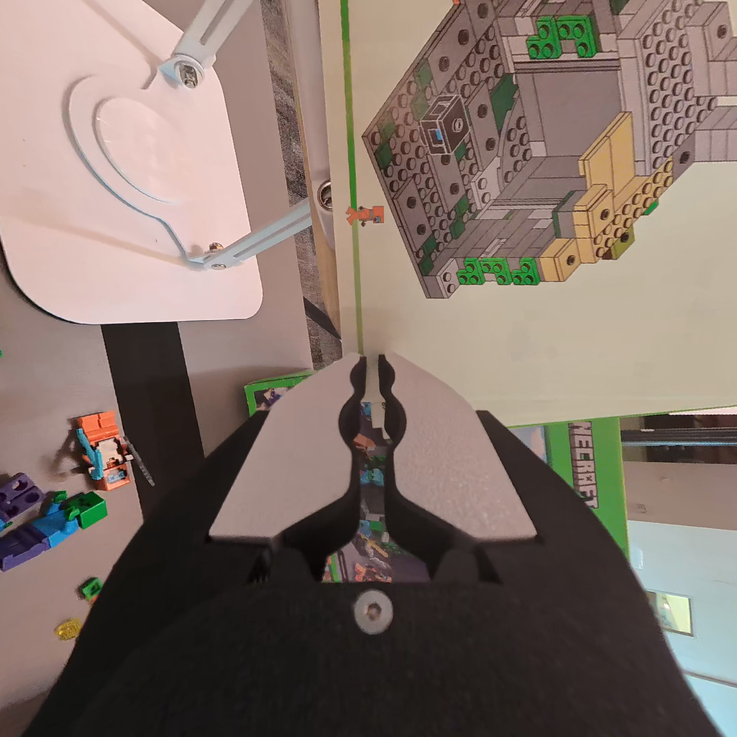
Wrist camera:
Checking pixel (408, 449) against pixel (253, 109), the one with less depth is pixel (408, 449).
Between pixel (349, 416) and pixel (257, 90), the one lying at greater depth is pixel (257, 90).
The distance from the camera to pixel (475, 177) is 11.4 cm.
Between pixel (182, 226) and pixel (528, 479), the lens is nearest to pixel (528, 479).
